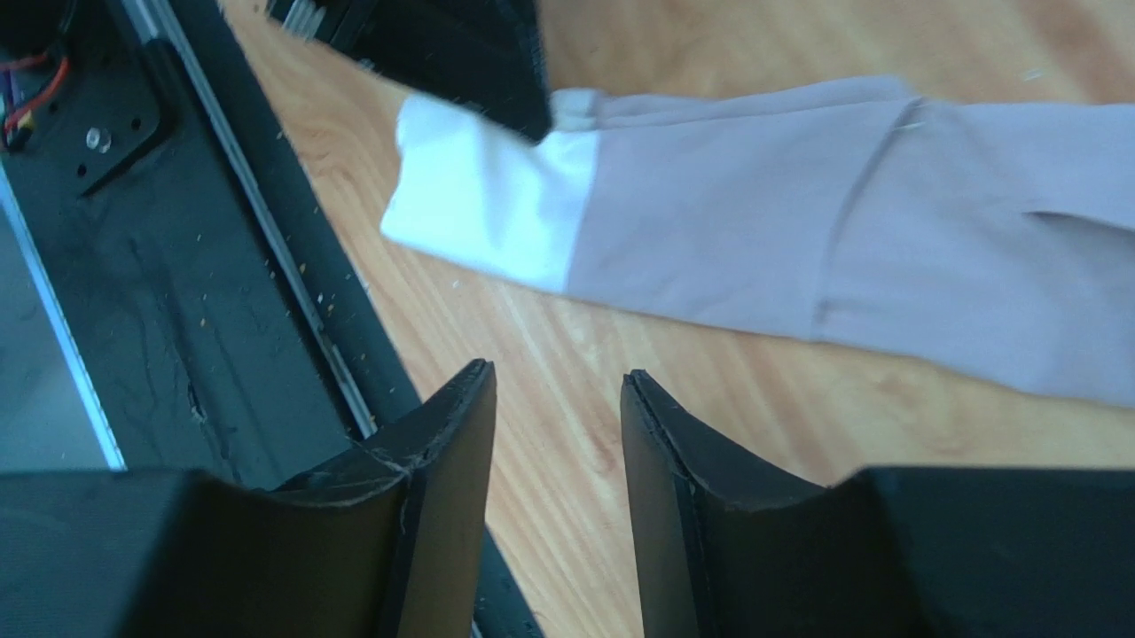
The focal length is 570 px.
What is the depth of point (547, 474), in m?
0.228
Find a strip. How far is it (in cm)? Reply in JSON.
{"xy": [799, 226], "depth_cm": 20.4}
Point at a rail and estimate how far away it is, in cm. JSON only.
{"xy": [275, 234], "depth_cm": 27.1}
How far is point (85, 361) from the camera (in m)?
0.287
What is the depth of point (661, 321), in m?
0.218
